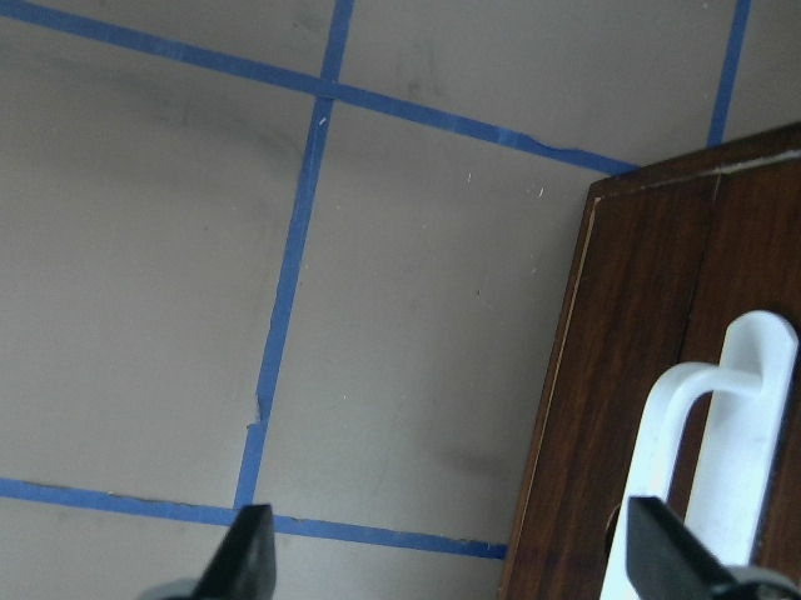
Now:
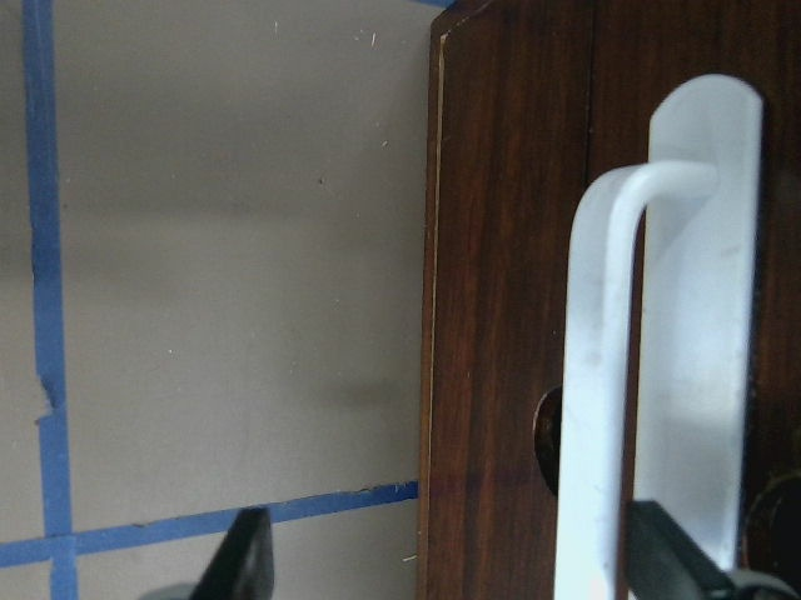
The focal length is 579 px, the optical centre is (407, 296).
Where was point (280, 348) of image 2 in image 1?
[422, 412]
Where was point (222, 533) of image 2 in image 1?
[347, 542]
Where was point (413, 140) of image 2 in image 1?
[557, 271]
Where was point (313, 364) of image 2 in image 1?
[443, 430]
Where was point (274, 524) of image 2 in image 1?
[386, 547]
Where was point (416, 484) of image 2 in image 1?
[505, 548]
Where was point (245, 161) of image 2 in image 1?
[427, 270]
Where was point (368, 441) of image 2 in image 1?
[473, 502]
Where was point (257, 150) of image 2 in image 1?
[436, 263]
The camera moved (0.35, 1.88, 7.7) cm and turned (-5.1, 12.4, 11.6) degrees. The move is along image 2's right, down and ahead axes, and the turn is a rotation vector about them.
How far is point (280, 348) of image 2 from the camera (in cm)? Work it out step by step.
Same point in image 1: (422, 412)
Lens distortion: small
Without the rotation = (422, 412) rotated by (5.1, -12.4, -11.6) degrees = (315, 368)
Shift in x = 315 - 280 = 35 px
Pixels from centre = 315 - 407 = -92 px
Depth = (focal length · move right - pixels from centre · move ahead) / shift = (579 · 0.35 - (-92) · 7.7) / 35 = (202.65 - (-708.4)) / 35 = 911.05 / 35 = 26.0 cm
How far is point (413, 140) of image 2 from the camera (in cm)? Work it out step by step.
Same point in image 1: (557, 271)
Lens distortion: small
Without the rotation = (557, 271) rotated by (5.1, -12.4, -11.6) degrees = (417, 204)
Shift in y = 204 - 140 = 64 px
Pixels from centre = 204 - 296 = -92 px
Depth = (focal length · move down - pixels from centre · move ahead) / shift = (579 · 1.88 - (-92) · 7.7) / 64 = (1088.52 - (-708.4)) / 64 = 1796.92 / 64 = 28.1 cm
